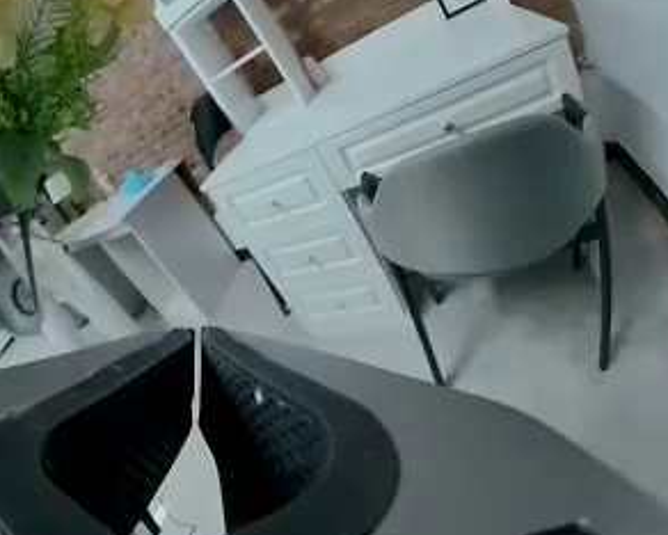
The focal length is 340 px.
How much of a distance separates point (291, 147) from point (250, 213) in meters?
0.26

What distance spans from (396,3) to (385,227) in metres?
0.96

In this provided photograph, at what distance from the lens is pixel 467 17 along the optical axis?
3.039ft

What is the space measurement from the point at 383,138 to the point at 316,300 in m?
0.63

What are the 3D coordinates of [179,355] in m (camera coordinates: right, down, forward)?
(-0.044, 0.028, 0.099)

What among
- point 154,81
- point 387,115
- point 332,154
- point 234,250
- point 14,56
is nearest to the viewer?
point 14,56

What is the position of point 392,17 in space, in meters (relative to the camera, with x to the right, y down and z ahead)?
(0.279, -0.872, 1.095)

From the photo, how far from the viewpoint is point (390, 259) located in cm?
71.4

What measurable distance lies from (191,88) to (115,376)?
1669 mm

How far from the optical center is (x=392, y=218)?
592mm

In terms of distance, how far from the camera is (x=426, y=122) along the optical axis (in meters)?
0.74

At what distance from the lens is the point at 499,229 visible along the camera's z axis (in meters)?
0.54

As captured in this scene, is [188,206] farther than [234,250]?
No

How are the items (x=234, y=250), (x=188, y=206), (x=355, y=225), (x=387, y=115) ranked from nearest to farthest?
(x=387, y=115) → (x=355, y=225) → (x=188, y=206) → (x=234, y=250)

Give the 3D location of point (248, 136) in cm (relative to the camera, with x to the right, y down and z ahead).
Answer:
(-28.9, -46.5, 115.2)

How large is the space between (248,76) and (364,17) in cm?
54.4

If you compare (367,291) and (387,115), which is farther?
(367,291)

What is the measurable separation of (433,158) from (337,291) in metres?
0.77

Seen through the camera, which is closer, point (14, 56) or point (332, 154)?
point (14, 56)

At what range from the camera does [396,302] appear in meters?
1.17

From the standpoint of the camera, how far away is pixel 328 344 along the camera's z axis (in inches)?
52.92

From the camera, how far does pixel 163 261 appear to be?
148.5cm

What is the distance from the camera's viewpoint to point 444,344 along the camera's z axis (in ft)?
3.81
